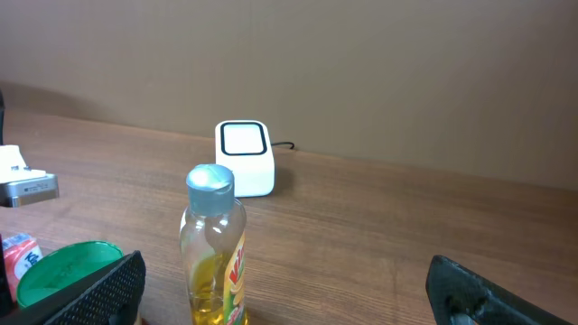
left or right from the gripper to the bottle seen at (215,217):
left
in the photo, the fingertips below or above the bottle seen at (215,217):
below
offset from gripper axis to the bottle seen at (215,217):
left: 5 centimetres; down: 4 centimetres
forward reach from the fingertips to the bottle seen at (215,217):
9 centimetres
